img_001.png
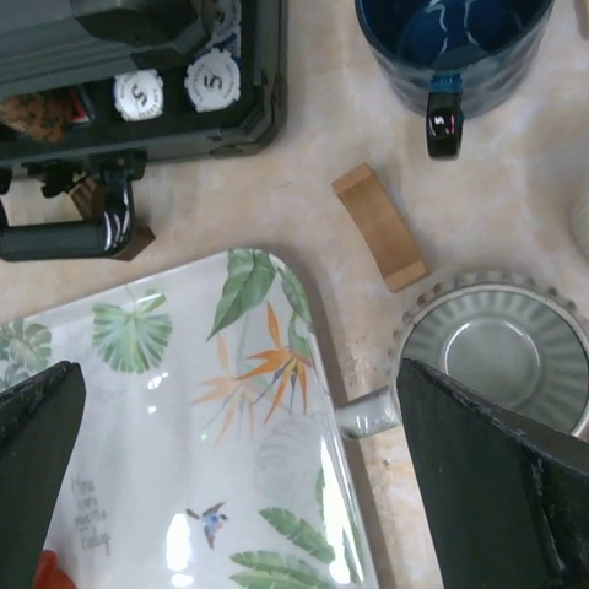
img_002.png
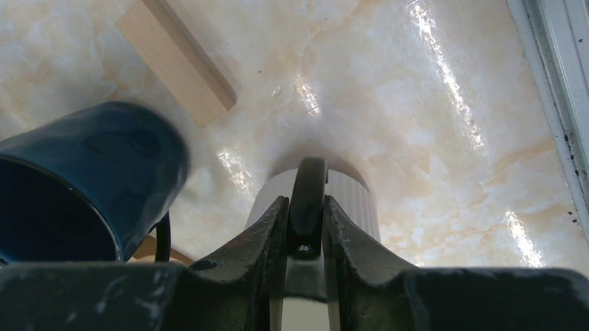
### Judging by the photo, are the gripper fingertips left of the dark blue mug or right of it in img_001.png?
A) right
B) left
B)

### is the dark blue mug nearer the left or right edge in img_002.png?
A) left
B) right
A)

